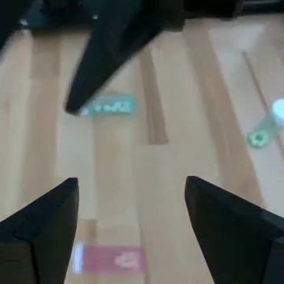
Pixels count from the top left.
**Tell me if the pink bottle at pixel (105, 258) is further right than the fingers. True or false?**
False.

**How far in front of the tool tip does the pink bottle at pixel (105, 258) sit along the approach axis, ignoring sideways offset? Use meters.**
It's 0.095 m.

